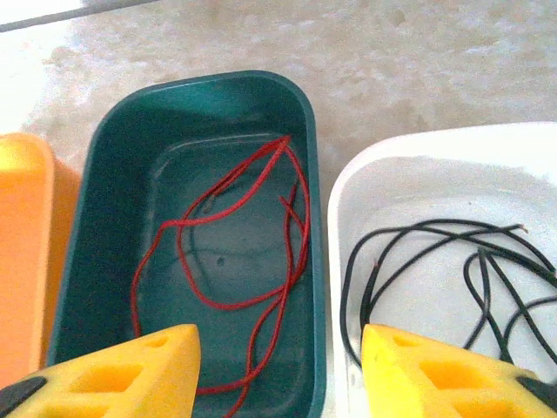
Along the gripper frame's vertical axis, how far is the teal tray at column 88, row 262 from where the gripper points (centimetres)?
down by 5.7
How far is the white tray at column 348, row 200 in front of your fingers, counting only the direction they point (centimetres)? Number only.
12.5
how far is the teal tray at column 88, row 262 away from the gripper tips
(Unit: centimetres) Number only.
18.6
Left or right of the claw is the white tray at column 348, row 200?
right
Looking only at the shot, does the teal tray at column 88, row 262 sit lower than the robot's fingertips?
no
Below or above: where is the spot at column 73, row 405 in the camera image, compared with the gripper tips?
below
